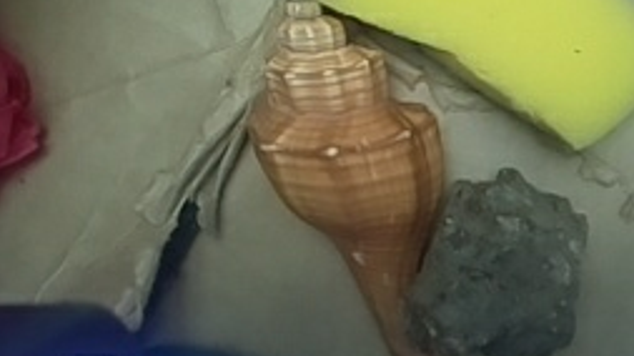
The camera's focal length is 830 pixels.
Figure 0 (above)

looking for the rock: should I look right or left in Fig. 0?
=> right
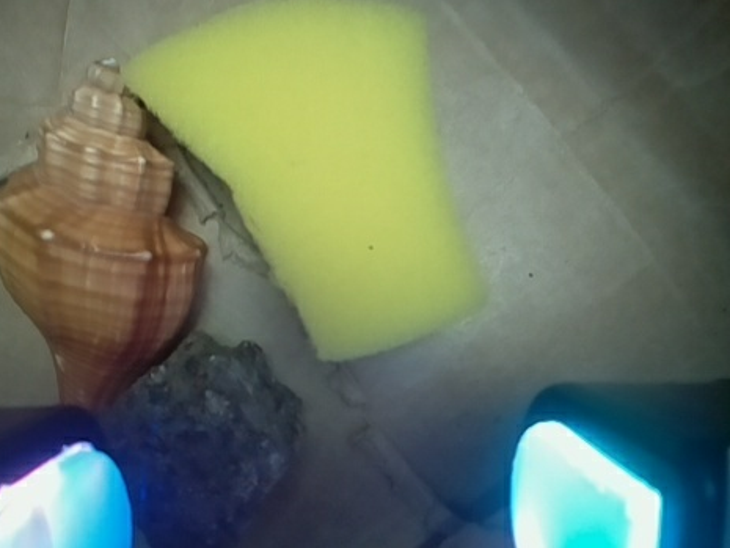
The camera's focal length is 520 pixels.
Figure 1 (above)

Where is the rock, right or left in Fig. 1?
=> left
